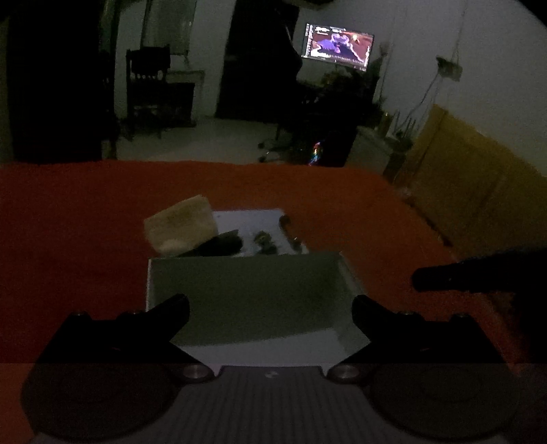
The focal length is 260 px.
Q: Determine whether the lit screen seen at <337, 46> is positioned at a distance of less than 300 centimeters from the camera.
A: Yes
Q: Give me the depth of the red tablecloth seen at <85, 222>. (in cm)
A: 57.1
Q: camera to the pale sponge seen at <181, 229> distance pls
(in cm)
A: 51.4
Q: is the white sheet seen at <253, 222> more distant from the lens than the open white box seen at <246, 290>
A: Yes
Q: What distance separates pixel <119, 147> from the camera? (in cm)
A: 202.7
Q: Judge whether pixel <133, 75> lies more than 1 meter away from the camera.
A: Yes
